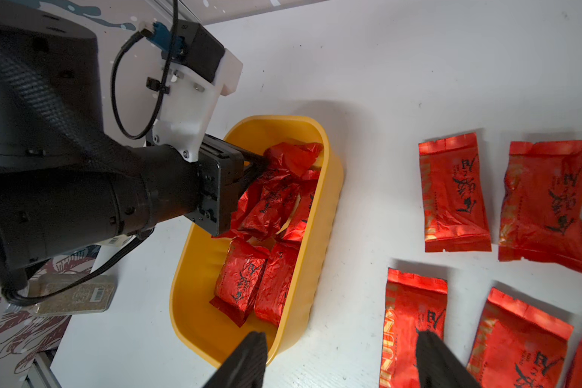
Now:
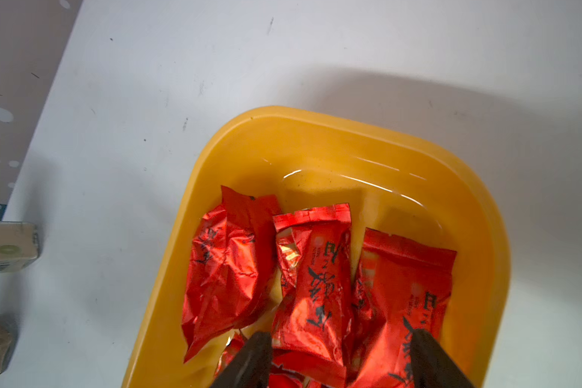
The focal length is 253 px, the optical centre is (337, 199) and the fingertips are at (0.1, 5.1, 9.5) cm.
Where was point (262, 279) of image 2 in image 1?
[254, 194]
